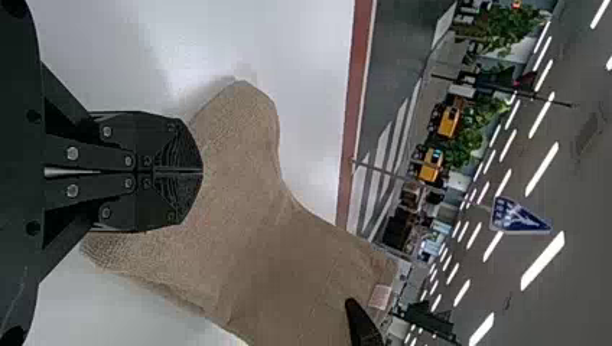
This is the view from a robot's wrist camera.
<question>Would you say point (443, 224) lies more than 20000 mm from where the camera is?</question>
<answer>no</answer>
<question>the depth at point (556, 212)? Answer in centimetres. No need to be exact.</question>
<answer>The depth is 480 cm.</answer>
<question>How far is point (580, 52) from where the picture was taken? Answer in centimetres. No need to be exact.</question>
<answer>Roughly 640 cm.</answer>
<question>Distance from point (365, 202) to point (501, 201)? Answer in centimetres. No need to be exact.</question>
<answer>That's roughly 246 cm.</answer>
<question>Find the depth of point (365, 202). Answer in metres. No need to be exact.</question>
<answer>5.41 m from the camera.</answer>
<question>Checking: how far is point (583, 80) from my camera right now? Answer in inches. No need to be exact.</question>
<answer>Approximately 225 in.</answer>
